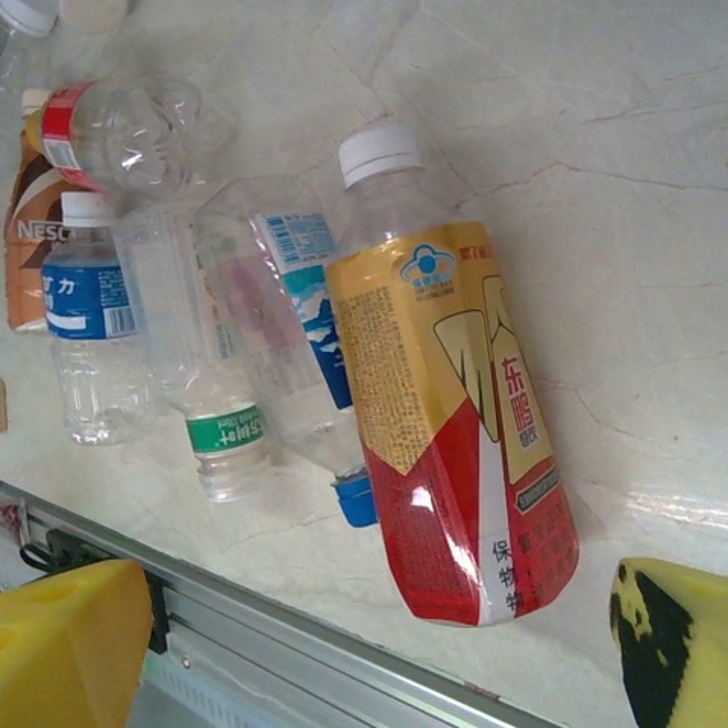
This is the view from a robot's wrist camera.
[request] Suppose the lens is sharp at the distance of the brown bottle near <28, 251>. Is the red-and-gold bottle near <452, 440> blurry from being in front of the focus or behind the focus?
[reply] In front of the focus.
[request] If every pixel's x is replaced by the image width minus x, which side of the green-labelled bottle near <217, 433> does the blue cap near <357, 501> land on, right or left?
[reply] Left.
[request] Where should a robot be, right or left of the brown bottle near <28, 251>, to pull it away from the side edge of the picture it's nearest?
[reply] Right.
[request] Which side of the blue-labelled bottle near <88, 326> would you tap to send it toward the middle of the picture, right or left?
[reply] Left.
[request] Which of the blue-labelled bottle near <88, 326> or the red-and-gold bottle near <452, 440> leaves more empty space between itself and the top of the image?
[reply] The red-and-gold bottle.
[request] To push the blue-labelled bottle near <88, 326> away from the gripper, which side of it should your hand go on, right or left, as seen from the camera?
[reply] Right.
